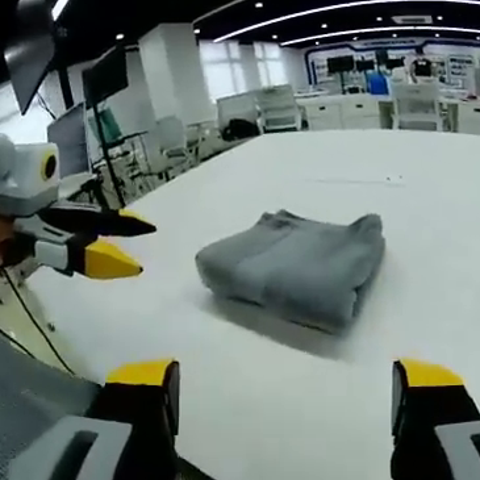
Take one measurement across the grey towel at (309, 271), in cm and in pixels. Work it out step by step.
Physical span: about 19.5 cm
Edges: (197, 266), (372, 274)
Apparent span = sqrt((372 - 197)^2 + (274 - 266)^2) = 175 px
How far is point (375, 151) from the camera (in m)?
0.76
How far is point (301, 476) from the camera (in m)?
0.15
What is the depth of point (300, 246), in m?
0.33
